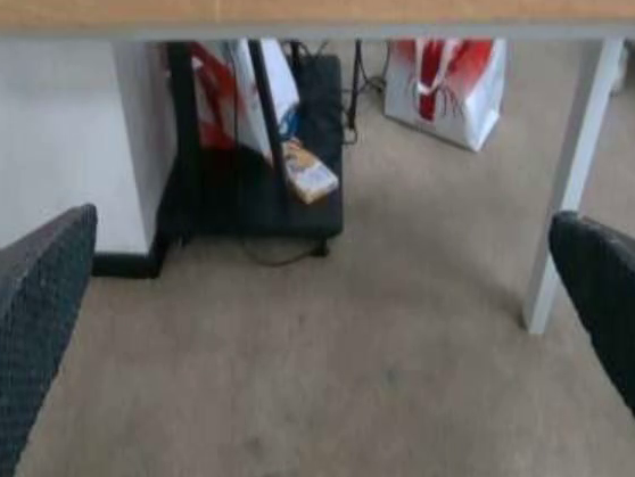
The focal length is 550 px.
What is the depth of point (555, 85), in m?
1.727
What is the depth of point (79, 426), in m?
0.972
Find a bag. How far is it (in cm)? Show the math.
Location: (444, 84)
Edges: (386, 87), (502, 96)
Span in pixels = sqrt((502 - 386)^2 + (96 - 87)^2) = 116 px
True span: about 32.1 cm
Depth = focal length * true span / span in pixels = 550 * 32.1 / 116 = 152.2 cm
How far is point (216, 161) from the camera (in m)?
1.358
